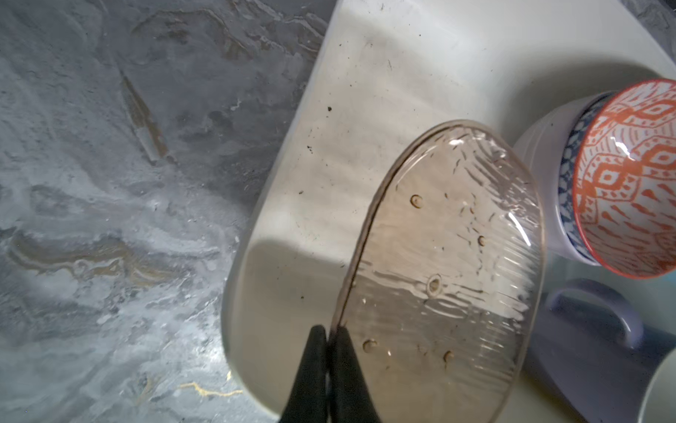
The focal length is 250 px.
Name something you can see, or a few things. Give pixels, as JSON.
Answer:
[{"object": "smoky clear plate", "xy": [444, 279]}]

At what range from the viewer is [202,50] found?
0.148 meters

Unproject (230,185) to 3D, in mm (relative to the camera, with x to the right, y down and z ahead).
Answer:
(-71, -16, 161)

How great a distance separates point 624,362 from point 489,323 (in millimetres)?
123

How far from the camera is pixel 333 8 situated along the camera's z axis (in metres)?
0.169

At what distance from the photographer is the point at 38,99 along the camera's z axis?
0.127 m

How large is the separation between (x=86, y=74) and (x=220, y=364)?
18.3 centimetres

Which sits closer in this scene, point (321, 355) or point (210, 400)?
point (321, 355)

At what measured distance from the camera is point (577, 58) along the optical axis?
0.592 ft

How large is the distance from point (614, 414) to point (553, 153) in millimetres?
174

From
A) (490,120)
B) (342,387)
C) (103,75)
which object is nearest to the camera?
(342,387)

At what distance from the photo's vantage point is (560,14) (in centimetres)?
15.6

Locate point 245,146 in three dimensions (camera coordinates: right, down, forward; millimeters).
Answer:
(-61, -41, 162)

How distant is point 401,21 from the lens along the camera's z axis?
0.604 feet

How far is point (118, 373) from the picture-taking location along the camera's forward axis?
6.04 inches

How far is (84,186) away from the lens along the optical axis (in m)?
0.138

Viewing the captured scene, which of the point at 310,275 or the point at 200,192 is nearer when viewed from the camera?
the point at 200,192

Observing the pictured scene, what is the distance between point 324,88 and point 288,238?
102 millimetres
